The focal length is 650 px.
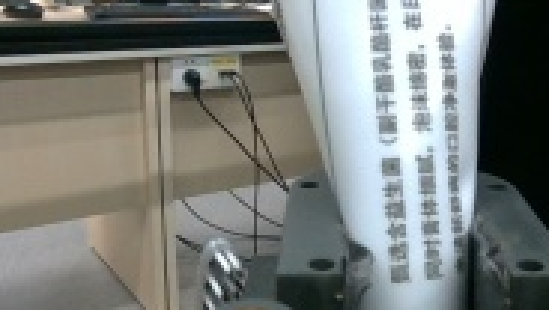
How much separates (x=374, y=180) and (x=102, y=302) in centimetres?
176.7

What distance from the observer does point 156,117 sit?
1462 millimetres

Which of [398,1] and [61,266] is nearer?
[398,1]

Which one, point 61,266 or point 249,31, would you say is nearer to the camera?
point 249,31

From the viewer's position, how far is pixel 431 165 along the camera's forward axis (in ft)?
0.28

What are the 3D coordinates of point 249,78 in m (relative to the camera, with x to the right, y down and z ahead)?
(-0.056, -0.180, 1.560)

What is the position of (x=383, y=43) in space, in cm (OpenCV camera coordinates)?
(1.4, -1.4, 8.1)

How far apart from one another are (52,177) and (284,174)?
56.3cm

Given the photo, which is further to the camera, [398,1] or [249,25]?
[249,25]

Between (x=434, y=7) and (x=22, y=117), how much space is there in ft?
4.47

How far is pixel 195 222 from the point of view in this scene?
83.95 inches

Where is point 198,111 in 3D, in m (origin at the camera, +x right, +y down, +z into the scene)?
(-0.171, -0.099, 1.519)

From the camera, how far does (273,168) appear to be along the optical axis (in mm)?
1651

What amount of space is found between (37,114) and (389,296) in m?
1.36

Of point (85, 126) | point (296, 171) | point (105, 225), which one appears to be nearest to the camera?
point (85, 126)

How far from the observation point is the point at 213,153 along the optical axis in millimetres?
1575

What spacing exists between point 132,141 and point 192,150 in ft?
0.47

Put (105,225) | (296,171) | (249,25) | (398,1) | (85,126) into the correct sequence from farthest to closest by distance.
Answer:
(105,225), (296,171), (85,126), (249,25), (398,1)

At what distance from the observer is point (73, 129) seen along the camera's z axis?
1401 mm

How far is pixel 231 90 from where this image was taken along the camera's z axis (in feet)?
5.04

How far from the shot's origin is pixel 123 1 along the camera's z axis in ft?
5.59

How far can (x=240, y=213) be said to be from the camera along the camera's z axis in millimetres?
2159

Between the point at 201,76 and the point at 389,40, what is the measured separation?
141.0 centimetres
